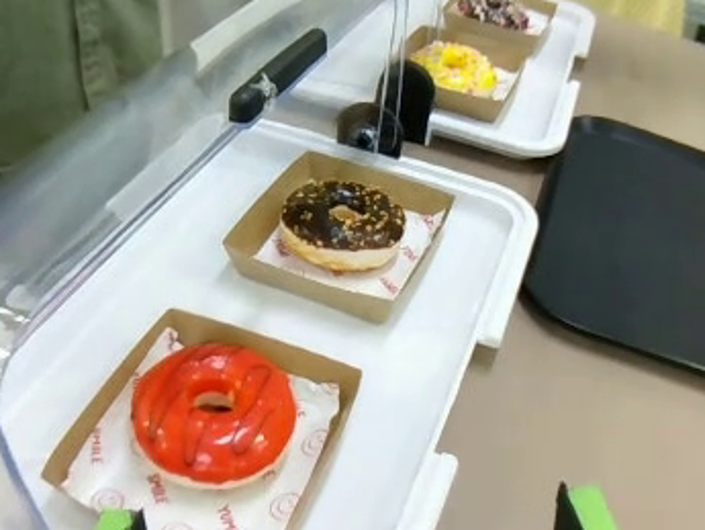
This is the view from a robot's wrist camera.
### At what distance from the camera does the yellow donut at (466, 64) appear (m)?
0.763

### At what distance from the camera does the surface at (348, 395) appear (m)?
0.434

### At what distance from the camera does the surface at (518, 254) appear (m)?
0.547

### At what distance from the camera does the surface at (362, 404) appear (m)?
0.447

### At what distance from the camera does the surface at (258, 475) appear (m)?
0.379

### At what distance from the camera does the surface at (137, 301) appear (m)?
0.497

